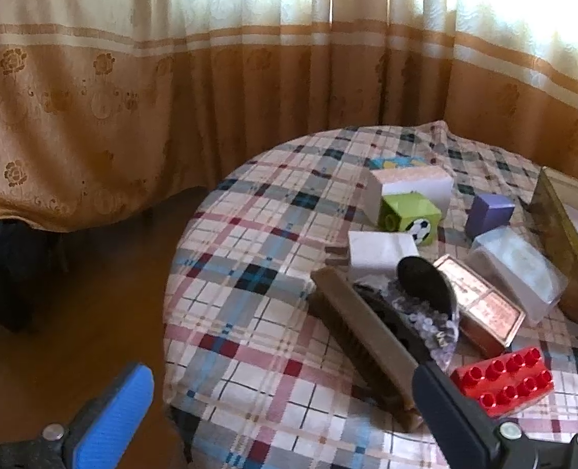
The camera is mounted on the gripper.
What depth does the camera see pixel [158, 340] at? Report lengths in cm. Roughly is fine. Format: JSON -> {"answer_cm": 87}
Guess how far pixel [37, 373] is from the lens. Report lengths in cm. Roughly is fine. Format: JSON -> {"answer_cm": 71}
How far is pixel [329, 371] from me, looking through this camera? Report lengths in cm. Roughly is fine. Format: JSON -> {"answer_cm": 14}
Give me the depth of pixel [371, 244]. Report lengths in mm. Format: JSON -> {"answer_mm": 204}
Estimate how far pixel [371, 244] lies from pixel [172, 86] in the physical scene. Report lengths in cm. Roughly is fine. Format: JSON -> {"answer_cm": 117}
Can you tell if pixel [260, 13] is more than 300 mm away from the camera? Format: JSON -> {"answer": true}
